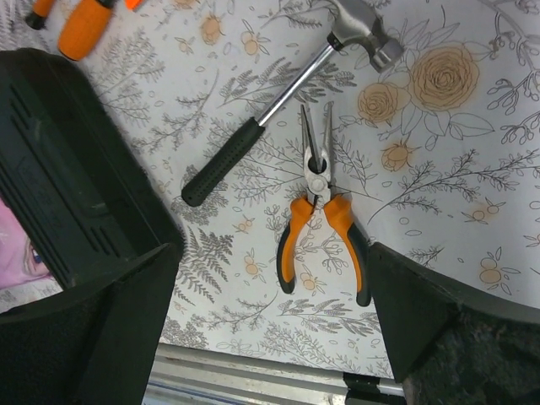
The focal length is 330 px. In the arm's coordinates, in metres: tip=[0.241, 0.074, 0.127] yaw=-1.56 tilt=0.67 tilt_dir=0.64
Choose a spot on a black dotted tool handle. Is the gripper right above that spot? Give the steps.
Black dotted tool handle: pixel (196, 191)
Going straight down, the gripper lands at: (340, 181)
Gap right in the image ≈ -0.125 m
Gap up in the image ≈ -0.020 m
Image right, in the arm's axes = (cos(yaw), sin(yaw)) = (cos(-1.56), sin(-1.56)) = (0.011, -1.000)
Image up, in the arm's axes = (-sin(yaw), cos(yaw)) = (1.000, 0.011)
Move = gap right · image right + gap up · image up = -0.125 · (0.011, -1.000) + (-0.020) · (1.000, 0.011) = (-0.021, 0.125) m
New position = tip + move = (0.241, 0.074) + (-0.021, 0.125) = (0.220, 0.199) m
Distance to move = √((-0.021)² + 0.125²) = 0.127 m
Lined up (within 0.02 m)? 0.127 ≥ 0.02, so no
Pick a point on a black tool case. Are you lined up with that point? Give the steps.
Black tool case: pixel (89, 210)
Going straight down, the gripper lands at: (340, 181)
Gap right in the image ≈ -0.202 m
Gap up in the image ≈ -0.031 m
Image right, in the arm's axes = (cos(yaw), sin(yaw)) = (cos(-1.56), sin(-1.56)) = (0.011, -1.000)
Image up, in the arm's axes = (-sin(yaw), cos(yaw)) = (1.000, 0.011)
Move = gap right · image right + gap up · image up = -0.202 · (0.011, -1.000) + (-0.031) · (1.000, 0.011) = (-0.033, 0.202) m
New position = tip + move = (0.241, 0.074) + (-0.033, 0.202) = (0.208, 0.276) m
Distance to move = √((-0.033)² + 0.202²) = 0.205 m
Lined up (within 0.02 m)? 0.205 ≥ 0.02, so no
